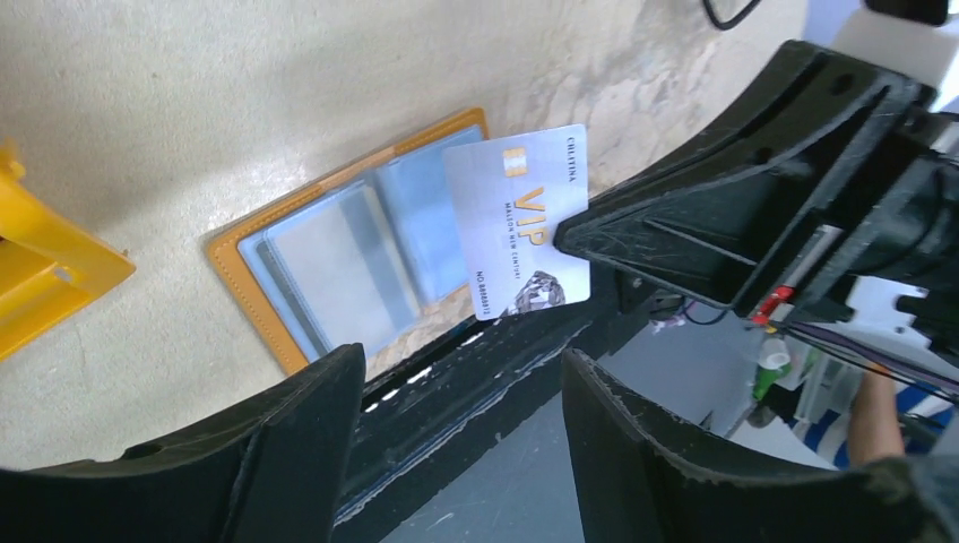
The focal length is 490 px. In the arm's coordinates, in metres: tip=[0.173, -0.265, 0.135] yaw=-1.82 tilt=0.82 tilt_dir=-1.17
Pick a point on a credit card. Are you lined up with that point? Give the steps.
Credit card: pixel (517, 174)
Spot straight below the gripper: (306, 253)
Error right in the picture ≈ 0.048 m
Error up in the picture ≈ 0.045 m
Picture right, in the arm's axes = (cos(yaw), sin(yaw)) = (cos(-1.82), sin(-1.82)) = (-0.247, -0.969)
Picture up, in the arm's axes = (-sin(yaw), cos(yaw)) = (0.969, -0.247)
Move = error right × picture right + error up × picture up = 0.048 × (-0.247, -0.969) + 0.045 × (0.969, -0.247) = (0.032, -0.058) m
Goal = tip + move = (0.173, -0.265) + (0.032, -0.058) = (0.205, -0.323) m
Distance to move = √(0.032² + (-0.058)²) = 0.066 m
Lined up (within 0.02 m)? 0.066 ≥ 0.02, so no
